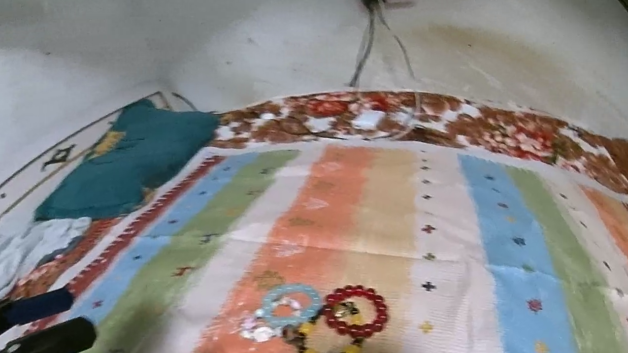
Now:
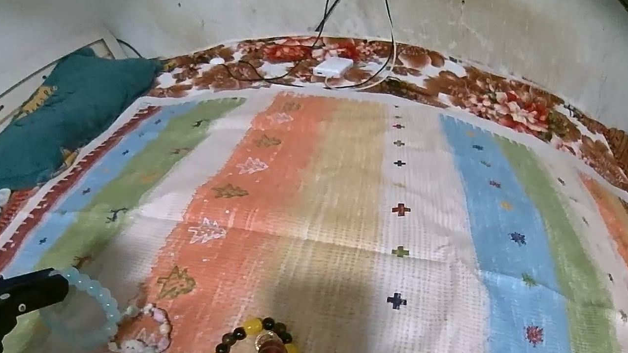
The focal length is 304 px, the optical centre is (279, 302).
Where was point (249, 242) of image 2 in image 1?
[321, 255]
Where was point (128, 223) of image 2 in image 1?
[221, 244]
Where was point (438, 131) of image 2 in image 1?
[457, 169]
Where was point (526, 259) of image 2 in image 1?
[526, 255]
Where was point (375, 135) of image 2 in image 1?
[407, 176]
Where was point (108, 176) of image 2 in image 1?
[192, 211]
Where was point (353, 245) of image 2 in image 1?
[395, 254]
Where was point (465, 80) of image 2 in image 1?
[479, 121]
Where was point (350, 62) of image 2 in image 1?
[382, 114]
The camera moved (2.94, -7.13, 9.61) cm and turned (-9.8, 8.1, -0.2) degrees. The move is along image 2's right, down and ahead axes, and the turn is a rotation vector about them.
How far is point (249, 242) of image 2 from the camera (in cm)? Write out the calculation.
In image 1: (321, 255)
Lens distortion: small
With the camera's turn undone = (321, 255) rotated by (9.8, -8.1, 0.2) degrees = (279, 201)
Shift in y = 201 − 242 = -41 px
Pixels from centre = 201 − 302 = -101 px
Depth = (focal length × move down − pixels from centre × move ahead) ÷ shift = (304 × (-7.13) − (-101) × 9.61) ÷ (-41) = (-2167.52 − (-970.61)) ÷ (-41) = -1196.91 ÷ (-41) = 29.2 cm
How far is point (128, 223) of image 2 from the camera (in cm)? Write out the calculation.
In image 1: (221, 244)
Lens distortion: too large to triangulate
Estimated depth ≈ 32.2 cm
